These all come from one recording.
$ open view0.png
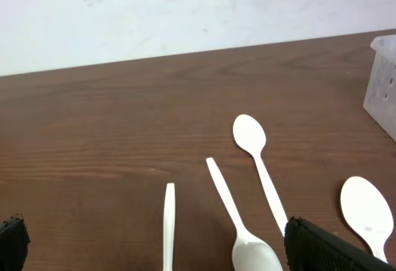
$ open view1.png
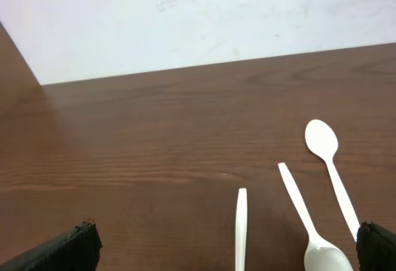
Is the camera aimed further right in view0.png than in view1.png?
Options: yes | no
yes
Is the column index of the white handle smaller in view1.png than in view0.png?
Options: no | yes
no
